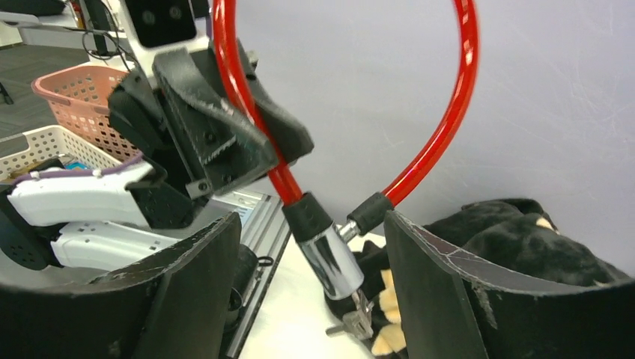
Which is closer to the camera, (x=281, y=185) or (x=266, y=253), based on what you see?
(x=281, y=185)

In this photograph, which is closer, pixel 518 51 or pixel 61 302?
pixel 61 302

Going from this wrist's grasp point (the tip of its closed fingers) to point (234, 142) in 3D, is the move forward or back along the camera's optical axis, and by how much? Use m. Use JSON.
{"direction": "forward", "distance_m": 0.036}

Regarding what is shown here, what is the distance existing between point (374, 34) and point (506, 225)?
1.167 feet

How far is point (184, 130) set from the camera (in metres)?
0.212

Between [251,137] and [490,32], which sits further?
[490,32]

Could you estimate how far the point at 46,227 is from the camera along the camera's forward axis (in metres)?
0.402

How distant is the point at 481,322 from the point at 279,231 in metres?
0.622

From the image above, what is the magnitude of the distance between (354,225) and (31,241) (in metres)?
0.429

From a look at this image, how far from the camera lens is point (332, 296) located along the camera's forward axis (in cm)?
17.9

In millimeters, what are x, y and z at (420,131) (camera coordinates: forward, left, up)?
(591, -191, 90)

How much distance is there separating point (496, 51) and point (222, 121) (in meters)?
0.485

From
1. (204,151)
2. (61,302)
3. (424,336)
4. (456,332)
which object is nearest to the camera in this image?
(61,302)

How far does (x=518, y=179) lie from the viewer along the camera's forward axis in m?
0.596

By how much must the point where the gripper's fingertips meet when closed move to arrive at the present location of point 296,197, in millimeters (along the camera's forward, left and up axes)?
(32, 9, 8)

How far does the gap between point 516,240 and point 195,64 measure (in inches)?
17.26

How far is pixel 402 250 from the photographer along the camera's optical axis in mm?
119

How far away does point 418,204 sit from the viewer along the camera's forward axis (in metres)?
0.679

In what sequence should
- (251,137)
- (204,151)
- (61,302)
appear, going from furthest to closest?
(204,151) → (251,137) → (61,302)

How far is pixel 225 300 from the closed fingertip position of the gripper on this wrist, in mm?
52

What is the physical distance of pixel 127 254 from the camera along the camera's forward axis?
40.4 cm

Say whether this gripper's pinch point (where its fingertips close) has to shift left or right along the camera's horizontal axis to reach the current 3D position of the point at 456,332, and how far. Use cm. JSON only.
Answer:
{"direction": "right", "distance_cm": 3.4}

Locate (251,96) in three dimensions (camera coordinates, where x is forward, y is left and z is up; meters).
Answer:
(0.183, 0.036, 0.048)

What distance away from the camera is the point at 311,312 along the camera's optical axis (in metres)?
0.531

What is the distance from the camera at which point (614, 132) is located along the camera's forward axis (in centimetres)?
51.5

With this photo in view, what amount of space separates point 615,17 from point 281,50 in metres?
0.487

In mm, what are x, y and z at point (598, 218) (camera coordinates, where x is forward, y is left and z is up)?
(600, -529, -70)
